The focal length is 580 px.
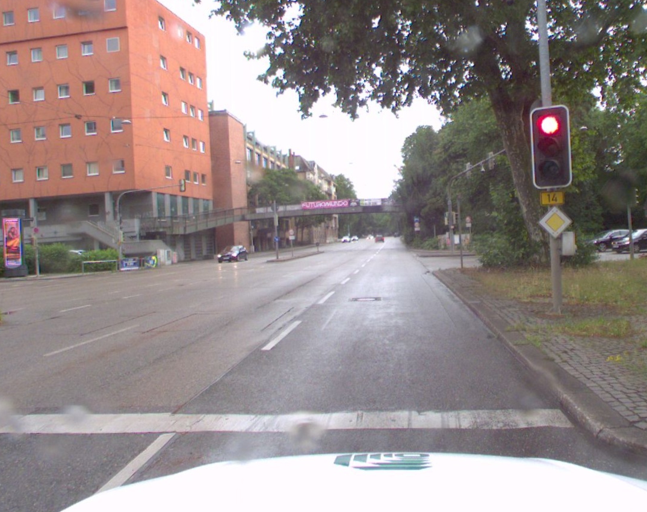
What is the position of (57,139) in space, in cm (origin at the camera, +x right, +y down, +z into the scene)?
(-2602, -1146, 5984)

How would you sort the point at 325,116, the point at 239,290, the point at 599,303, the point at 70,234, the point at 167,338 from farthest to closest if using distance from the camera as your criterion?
the point at 70,234 → the point at 325,116 → the point at 239,290 → the point at 599,303 → the point at 167,338

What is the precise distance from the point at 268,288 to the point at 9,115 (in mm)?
53283

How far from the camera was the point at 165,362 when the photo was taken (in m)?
7.64

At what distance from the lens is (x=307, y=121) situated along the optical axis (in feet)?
63.4

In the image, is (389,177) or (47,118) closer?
(47,118)

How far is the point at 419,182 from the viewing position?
63.7 metres

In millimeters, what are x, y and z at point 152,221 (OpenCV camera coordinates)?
(-17124, -3525, 60982)

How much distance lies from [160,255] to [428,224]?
88.3 ft

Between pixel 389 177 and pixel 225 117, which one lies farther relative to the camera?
pixel 225 117

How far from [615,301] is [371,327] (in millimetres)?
4908

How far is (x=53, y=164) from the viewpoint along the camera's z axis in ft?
197

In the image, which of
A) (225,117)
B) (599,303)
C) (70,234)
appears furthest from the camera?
(225,117)

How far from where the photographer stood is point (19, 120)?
60767mm

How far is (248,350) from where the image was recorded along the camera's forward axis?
27.1 ft

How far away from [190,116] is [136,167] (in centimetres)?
1383

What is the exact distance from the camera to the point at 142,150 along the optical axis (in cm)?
5945

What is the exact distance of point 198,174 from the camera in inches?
2800

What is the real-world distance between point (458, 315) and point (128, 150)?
174ft

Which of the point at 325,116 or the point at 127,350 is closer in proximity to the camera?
the point at 127,350

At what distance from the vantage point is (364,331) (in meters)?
9.46

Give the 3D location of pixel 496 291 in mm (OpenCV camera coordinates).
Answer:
(3999, 800, 13162)

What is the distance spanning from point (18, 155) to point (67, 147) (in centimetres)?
541
